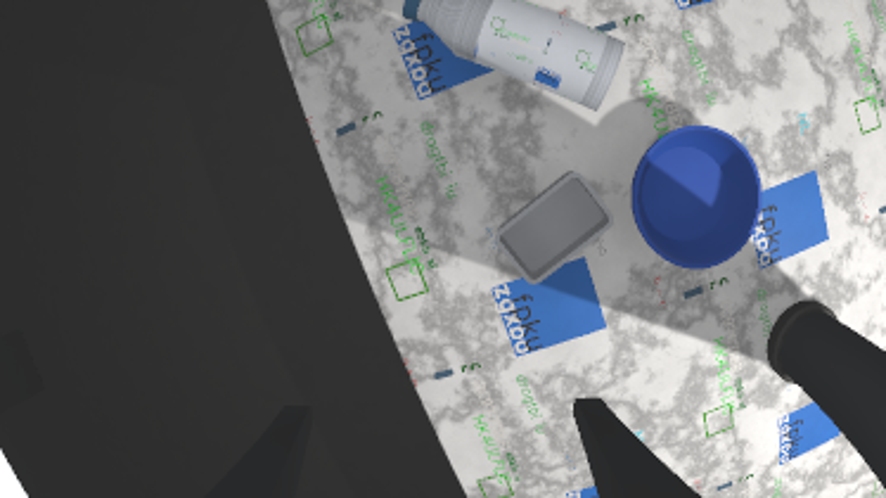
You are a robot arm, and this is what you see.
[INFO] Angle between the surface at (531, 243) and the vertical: 89°
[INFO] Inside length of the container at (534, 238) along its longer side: 3.4 inches
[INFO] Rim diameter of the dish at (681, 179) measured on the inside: 4.5 inches
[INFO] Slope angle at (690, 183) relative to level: 0°
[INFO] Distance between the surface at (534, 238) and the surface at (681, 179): 5.8 inches
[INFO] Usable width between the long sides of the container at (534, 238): 1.9 inches
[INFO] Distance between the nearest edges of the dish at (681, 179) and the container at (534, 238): 0.7 inches
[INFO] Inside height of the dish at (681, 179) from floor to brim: 1.6 inches
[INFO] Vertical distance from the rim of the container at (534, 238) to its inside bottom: 1.1 inches
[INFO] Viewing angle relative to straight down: 15°
